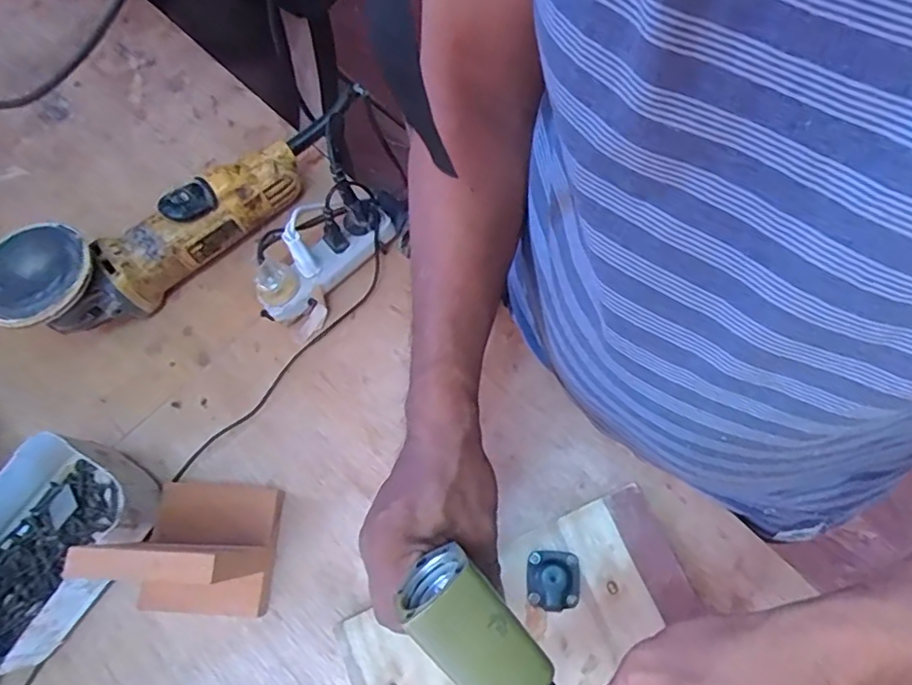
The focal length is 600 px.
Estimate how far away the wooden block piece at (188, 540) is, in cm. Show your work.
Endpoints: (68, 550), (274, 566)
Real size ≈ 15.9 cm
Size in the image = √((274 − 68)² + (566 − 550)²) = 207 px
Depth = focal length × real size / size in the image = 600 × 15.9 / 207 = 46.1 cm
